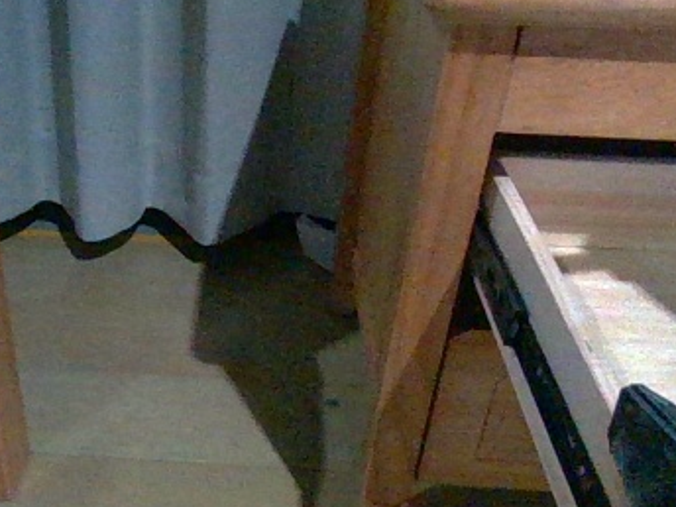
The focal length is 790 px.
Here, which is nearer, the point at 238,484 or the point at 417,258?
the point at 417,258

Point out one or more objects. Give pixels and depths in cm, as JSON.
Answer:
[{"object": "drawer", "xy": [539, 335], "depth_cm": 38.3}]

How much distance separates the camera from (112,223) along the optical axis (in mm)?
1011

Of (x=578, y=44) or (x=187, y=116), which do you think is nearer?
(x=578, y=44)

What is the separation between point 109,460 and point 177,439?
0.071 meters

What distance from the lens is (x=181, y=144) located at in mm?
985

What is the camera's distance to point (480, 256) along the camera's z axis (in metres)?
0.458

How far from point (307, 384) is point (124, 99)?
0.404 meters

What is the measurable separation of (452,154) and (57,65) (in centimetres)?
63.2

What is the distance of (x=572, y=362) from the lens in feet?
1.122

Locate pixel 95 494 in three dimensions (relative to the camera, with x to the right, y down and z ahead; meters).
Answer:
(-0.218, 0.217, 0.684)

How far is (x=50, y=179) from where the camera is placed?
1.031m

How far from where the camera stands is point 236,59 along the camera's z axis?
88.1 centimetres

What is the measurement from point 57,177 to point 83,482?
0.480 m

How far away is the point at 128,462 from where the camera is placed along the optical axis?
0.721 m

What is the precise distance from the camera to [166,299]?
3.154 feet

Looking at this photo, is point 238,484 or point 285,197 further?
point 285,197

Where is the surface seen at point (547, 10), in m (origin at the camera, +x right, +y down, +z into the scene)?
(0.103, -0.121, 0.408)
